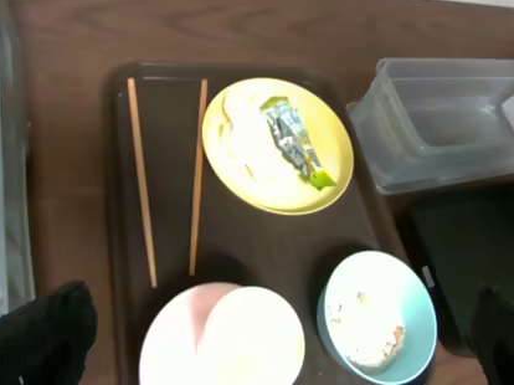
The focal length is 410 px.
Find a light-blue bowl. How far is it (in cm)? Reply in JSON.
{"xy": [369, 271], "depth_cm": 42.2}
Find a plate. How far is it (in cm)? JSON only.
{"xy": [175, 329], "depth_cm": 33.5}
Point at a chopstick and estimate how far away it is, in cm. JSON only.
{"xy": [132, 85], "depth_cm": 46.2}
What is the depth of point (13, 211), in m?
0.303
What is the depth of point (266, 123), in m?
0.488
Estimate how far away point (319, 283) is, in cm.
42.2
